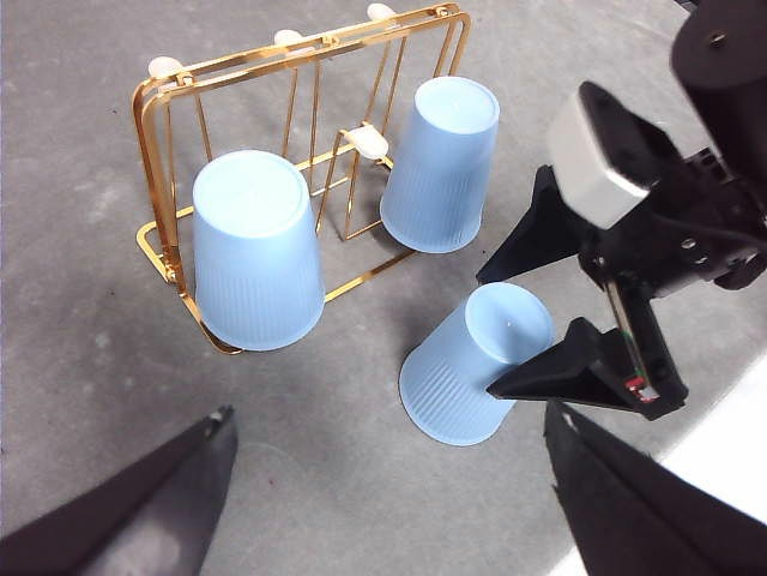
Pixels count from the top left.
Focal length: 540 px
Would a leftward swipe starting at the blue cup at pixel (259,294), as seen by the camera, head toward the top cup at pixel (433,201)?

no

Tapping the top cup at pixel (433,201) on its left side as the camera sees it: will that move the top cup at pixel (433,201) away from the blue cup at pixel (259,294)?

yes

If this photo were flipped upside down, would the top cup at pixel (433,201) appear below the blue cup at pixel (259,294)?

yes

